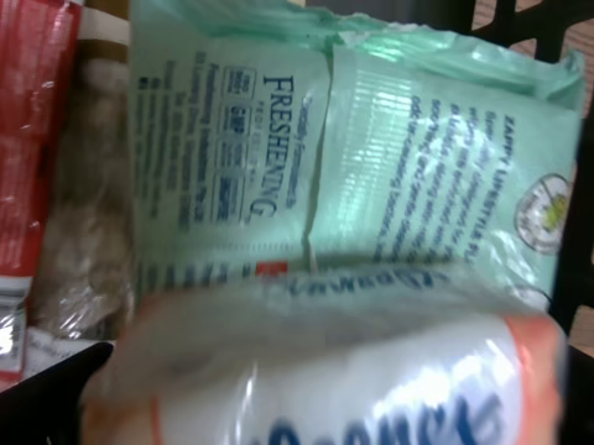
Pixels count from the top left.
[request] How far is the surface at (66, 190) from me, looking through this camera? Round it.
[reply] In camera coordinates, the surface at (66, 190) has a depth of 5 inches.
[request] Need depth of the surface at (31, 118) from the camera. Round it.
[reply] Measured from the camera, the surface at (31, 118) is 5 inches away.
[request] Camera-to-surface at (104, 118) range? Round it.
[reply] Measured from the camera, the surface at (104, 118) is 5 inches away.
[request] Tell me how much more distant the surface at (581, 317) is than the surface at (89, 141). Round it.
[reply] From the camera, the surface at (581, 317) is more distant than the surface at (89, 141) by 4 inches.
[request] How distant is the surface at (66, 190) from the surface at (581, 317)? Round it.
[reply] The direct distance between the surface at (581, 317) and the surface at (66, 190) works out to 11 inches.
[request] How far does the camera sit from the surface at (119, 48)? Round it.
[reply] The picture puts the surface at (119, 48) at a depth of 5 inches.
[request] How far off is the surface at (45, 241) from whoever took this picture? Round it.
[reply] The camera sees the surface at (45, 241) at a depth of 5 inches.
